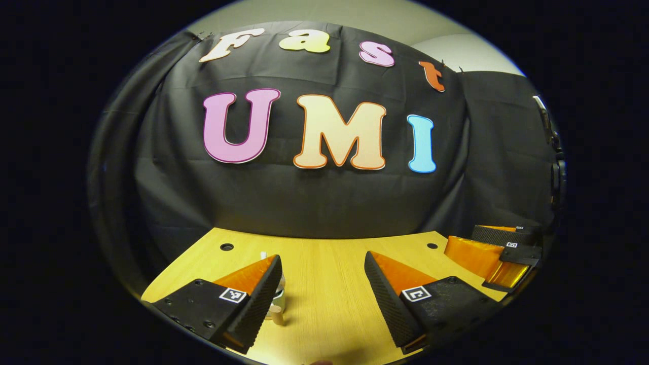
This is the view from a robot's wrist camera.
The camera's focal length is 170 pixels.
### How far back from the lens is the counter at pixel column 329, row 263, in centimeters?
Roughly 46.9 cm.

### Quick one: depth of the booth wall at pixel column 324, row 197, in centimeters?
Roughly 57.4 cm.

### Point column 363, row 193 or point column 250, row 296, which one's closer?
Point column 250, row 296.

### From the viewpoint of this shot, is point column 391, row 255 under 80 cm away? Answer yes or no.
Yes.

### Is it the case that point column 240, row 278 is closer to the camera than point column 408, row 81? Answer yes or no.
Yes.

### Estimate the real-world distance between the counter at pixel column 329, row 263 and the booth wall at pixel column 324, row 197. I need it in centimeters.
Roughly 26.0 cm.

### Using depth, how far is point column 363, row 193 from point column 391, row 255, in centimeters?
Roughly 29.3 cm.

